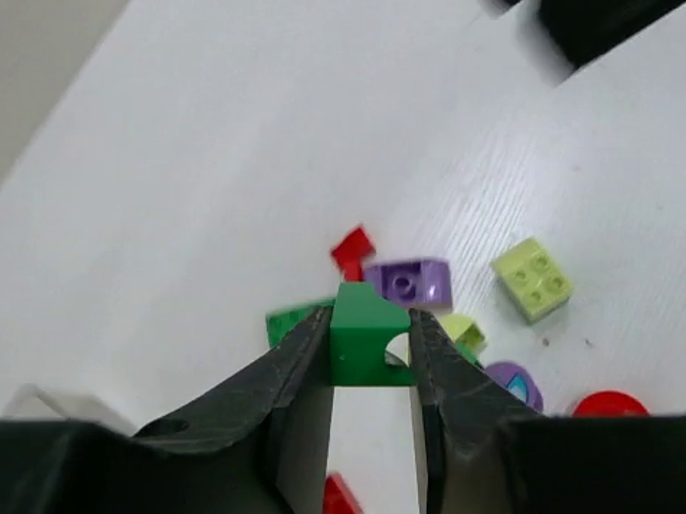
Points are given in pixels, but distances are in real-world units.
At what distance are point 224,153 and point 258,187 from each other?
0.05 m

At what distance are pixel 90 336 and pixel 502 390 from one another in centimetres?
44.3

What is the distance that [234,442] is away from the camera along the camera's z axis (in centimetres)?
6.4

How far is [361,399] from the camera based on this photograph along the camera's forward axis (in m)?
0.39

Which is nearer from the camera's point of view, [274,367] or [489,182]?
[274,367]

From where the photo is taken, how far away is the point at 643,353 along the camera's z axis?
34.7 cm

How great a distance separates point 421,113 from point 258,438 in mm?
404

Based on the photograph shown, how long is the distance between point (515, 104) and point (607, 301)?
0.17 m

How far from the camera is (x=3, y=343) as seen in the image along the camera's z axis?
1.595ft

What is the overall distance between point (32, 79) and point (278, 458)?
21.09 inches

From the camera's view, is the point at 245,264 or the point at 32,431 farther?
the point at 245,264

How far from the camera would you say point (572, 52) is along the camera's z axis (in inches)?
3.43

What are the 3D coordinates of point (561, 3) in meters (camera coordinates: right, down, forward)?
(0.034, -0.039, 0.085)

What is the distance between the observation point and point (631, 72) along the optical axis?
406mm

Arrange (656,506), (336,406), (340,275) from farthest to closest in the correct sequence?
(340,275)
(336,406)
(656,506)

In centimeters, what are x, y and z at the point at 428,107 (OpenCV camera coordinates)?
(6.9, -11.9, 44.4)

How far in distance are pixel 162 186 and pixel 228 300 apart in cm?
12.4

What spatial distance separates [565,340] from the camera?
363mm

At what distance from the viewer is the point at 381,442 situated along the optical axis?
37.7cm

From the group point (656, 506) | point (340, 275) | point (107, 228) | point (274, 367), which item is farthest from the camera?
point (107, 228)

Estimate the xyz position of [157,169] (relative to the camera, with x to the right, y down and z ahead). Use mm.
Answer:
(-158, -75, 498)

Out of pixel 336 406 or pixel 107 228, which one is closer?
pixel 336 406

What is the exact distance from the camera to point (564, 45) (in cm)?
8.7
